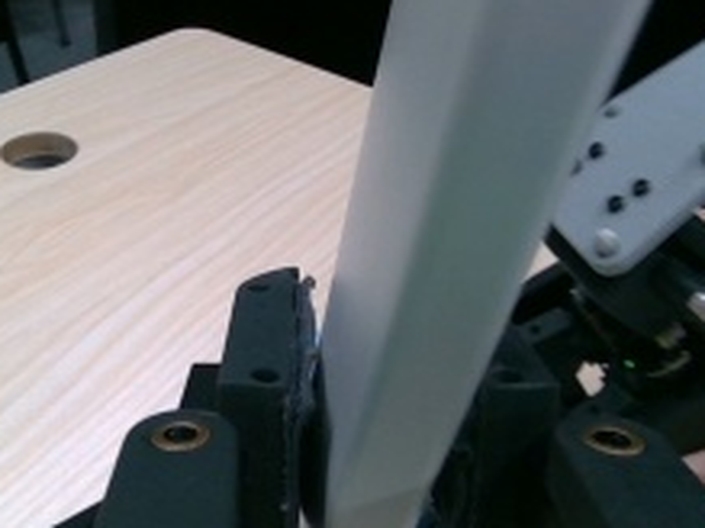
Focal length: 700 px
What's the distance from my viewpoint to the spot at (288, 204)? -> 433 mm.
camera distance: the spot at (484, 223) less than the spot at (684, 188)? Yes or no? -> Yes.
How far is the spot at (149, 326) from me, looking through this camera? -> 334 mm.
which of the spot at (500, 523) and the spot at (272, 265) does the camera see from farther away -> The spot at (272, 265).
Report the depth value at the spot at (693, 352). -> 200 mm.
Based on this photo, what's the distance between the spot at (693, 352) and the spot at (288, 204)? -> 276 mm.
